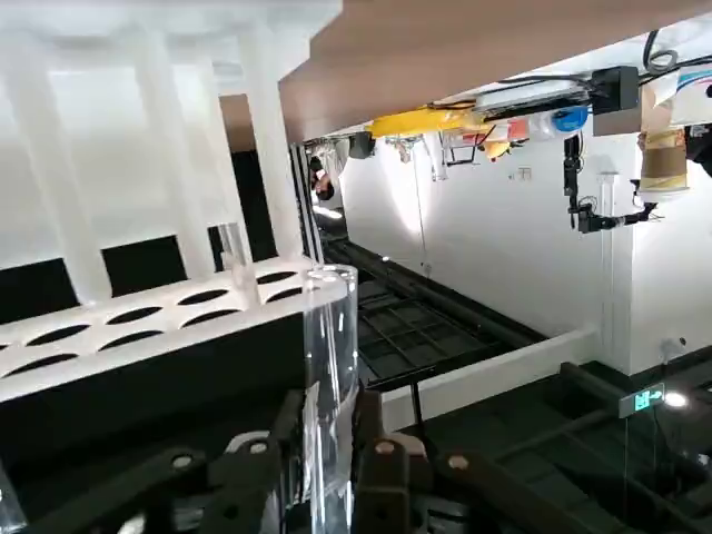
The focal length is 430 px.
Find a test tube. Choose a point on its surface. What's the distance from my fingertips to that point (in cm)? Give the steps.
Where the fingertips would meet: pixel (335, 413), depth ≈ 15.6 cm
Test tube: pixel (329, 323), depth ≈ 13.3 cm
Ahead = object depth − fingertip depth = 13.3 − 15.6 = -2.3 cm
Right of the fingertips ≈ 0.0 cm
Down from the fingertips ≈ -3.5 cm
Straight-line distance = √(ahead² + right² + down²) = √((-2.3)² + 0.0² + (-3.5)²) = 4.2 cm
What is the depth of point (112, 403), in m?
1.266
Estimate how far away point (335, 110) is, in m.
0.464
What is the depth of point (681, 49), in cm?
43.4
